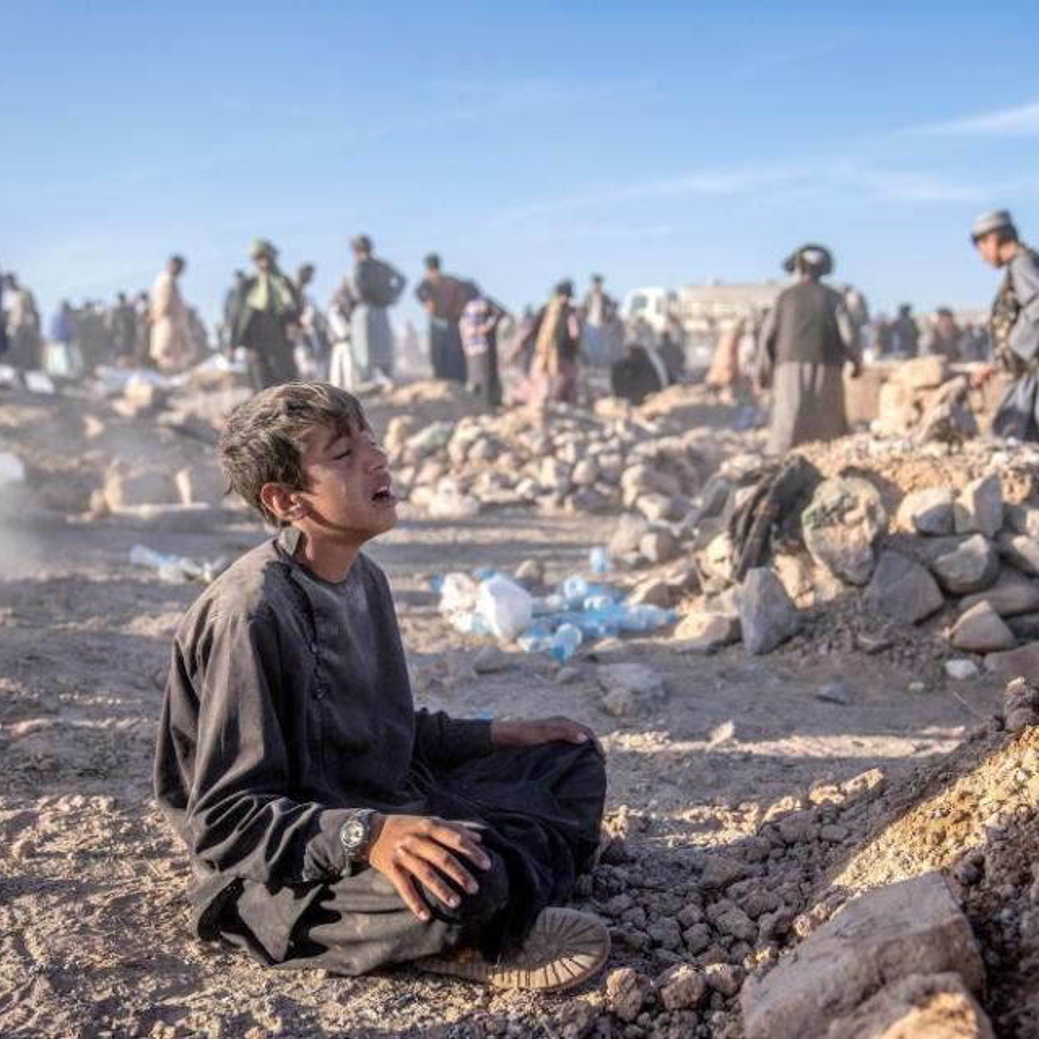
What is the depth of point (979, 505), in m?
5.730
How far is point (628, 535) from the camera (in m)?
7.699
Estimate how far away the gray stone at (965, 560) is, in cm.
553.1
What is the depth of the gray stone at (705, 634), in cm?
567.6
